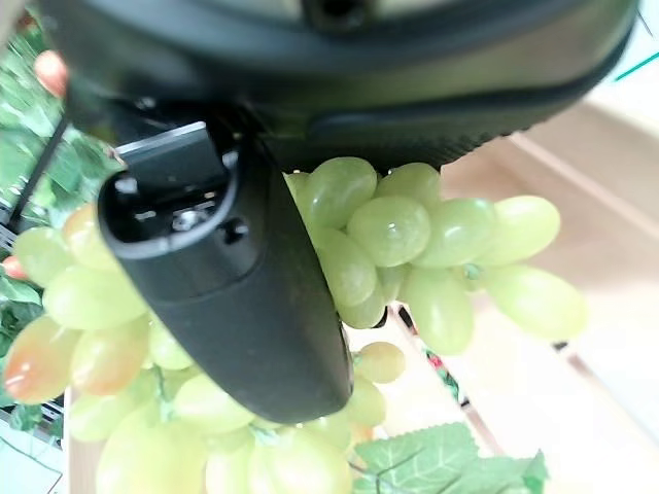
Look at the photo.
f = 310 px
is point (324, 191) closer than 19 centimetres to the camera yes
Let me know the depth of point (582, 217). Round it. The range from the camera to point (582, 217) is 20 centimetres.
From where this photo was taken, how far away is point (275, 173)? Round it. Measured from the camera, point (275, 173) is 7 centimetres away.
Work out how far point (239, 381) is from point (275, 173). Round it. The segment joining point (239, 381) and point (275, 173) has a length of 5 centimetres.
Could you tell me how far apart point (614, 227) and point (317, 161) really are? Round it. The real-world distance between point (614, 227) and point (317, 161) is approximately 20 centimetres.
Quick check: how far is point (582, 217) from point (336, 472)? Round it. A straight line from point (582, 217) to point (336, 472) would be 21 centimetres long.
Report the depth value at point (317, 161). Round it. The estimated depth of point (317, 161) from the camera is 9 centimetres.
